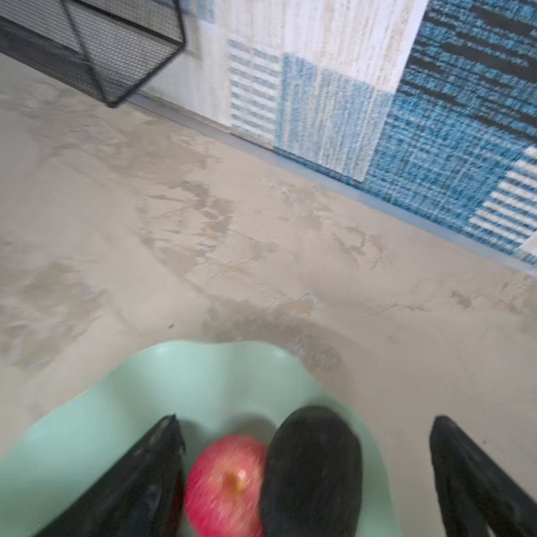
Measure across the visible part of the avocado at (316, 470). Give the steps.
True size ≈ 5.3 cm
Endpoints: (263, 470), (362, 470)
Size in pixels = 362 - 263 = 99 px
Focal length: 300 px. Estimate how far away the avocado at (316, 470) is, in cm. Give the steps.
Depth = focal length · true size / size in pixels = 300 · 5.3 / 99 = 16.1 cm
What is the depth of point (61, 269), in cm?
28.2
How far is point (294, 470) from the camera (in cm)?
15.5
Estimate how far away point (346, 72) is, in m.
0.325
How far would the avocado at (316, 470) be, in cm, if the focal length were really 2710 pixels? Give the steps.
Depth = focal length · true size / size in pixels = 2710 · 5.3 / 99 = 145.1 cm
